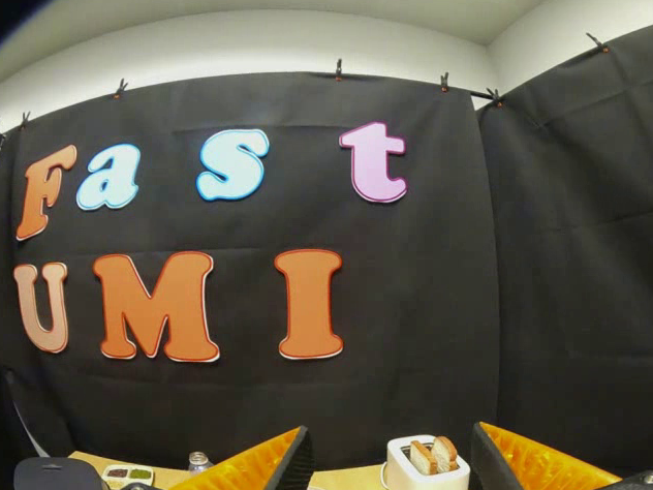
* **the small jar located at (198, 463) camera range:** 494 mm
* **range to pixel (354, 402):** 776 mm
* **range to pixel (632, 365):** 433 mm
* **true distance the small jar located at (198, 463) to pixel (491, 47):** 2590 mm
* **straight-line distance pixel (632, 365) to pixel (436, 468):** 491 mm
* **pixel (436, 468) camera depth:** 442 mm
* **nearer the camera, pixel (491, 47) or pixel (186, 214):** pixel (186, 214)
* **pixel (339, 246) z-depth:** 840 mm
